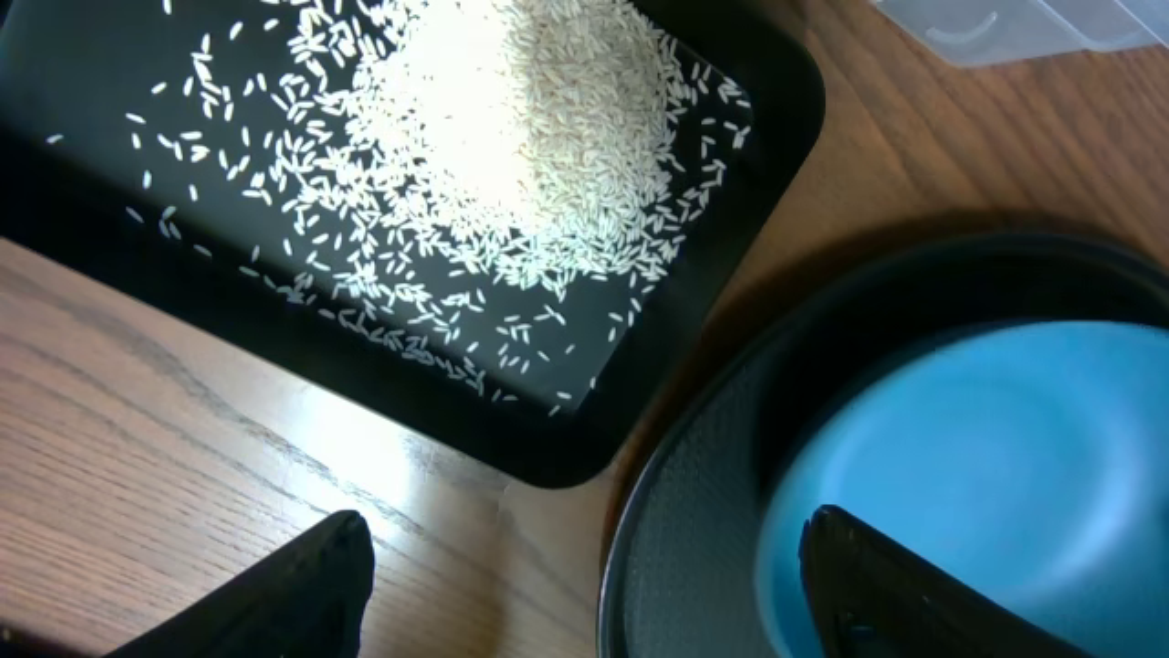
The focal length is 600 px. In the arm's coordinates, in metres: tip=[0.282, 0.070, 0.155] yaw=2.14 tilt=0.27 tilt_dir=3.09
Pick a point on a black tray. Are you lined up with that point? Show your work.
Black tray: pixel (95, 48)
Going straight down, the gripper lands at: (524, 320)
Offset right in the picture ≈ -0.149 m
Offset up in the picture ≈ 0.101 m
Picture right, in the arm's axes = (cos(yaw), sin(yaw)) = (cos(2.14), sin(2.14)) = (-0.539, 0.842)
Picture up, in the arm's axes = (-sin(yaw), cos(yaw)) = (-0.842, -0.539)
Move = offset right · picture right + offset up · picture up = -0.149 · (-0.539, 0.842) + 0.101 · (-0.842, -0.539) = (-0.005, -0.180) m
New position = tip + move = (0.282, 0.070) + (-0.005, -0.180) = (0.277, -0.110) m
Length of the move = √((-0.005)² + (-0.180)²) = 0.180 m
Lined up (within 0.02 m)? 0.180 ≥ 0.02, so no
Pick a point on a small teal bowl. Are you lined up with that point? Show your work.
Small teal bowl: pixel (992, 456)
Going straight down, the gripper lands at: (524, 320)
Offset right in the picture ≈ 0.236 m
Offset up in the picture ≈ -0.075 m
Picture right, in the arm's axes = (cos(yaw), sin(yaw)) = (cos(2.14), sin(2.14)) = (-0.539, 0.842)
Picture up, in the arm's axes = (-sin(yaw), cos(yaw)) = (-0.842, -0.539)
Move = offset right · picture right + offset up · picture up = 0.236 · (-0.539, 0.842) + (-0.075) · (-0.842, -0.539) = (-0.064, 0.239) m
New position = tip + move = (0.282, 0.070) + (-0.064, 0.239) = (0.218, 0.309) m
Length of the move = √((-0.064)² + 0.239²) = 0.247 m
Lined up (within 0.02 m)? 0.247 ≥ 0.02, so no
